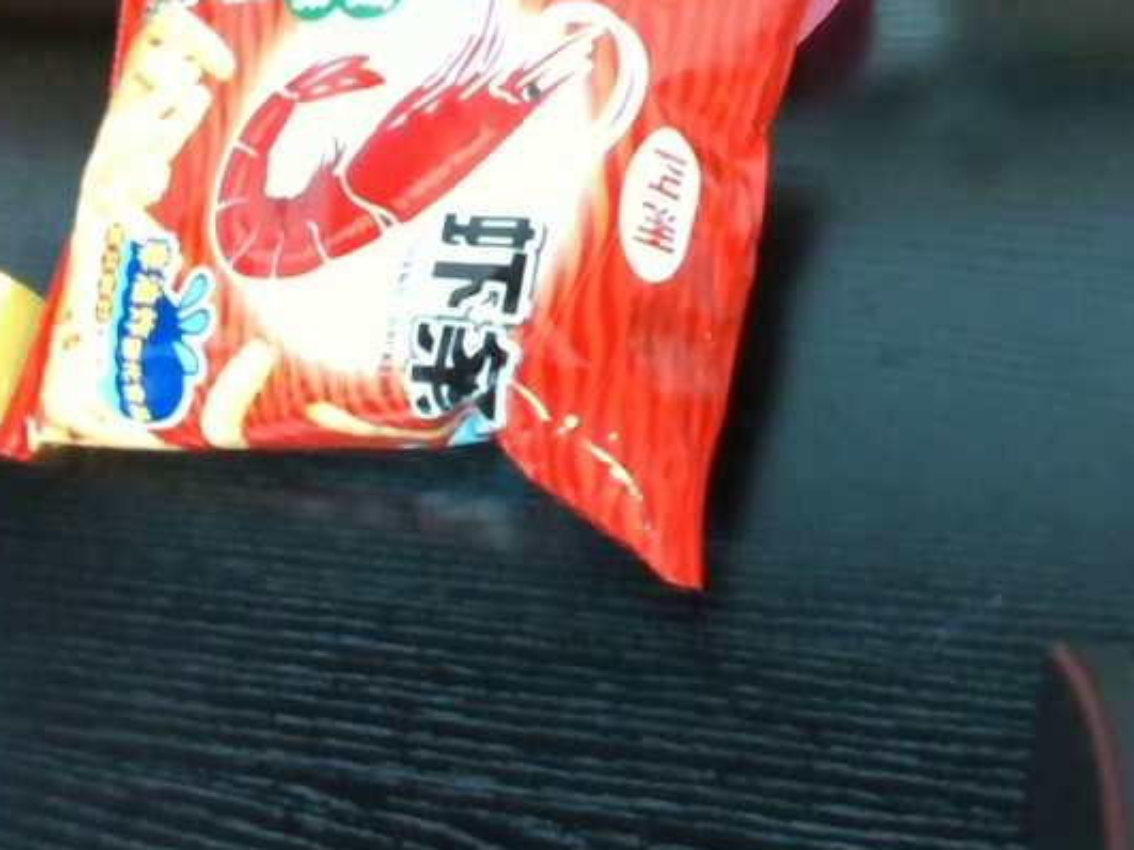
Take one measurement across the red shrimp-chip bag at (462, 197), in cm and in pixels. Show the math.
Real size ≈ 17.6 cm
Endpoints: (102, 128), (754, 253)
Apparent size = √((754 - 102)² + (253 - 128)²) = 664 px
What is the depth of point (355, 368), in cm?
29.9
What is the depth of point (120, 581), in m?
0.358
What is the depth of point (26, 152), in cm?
42.8
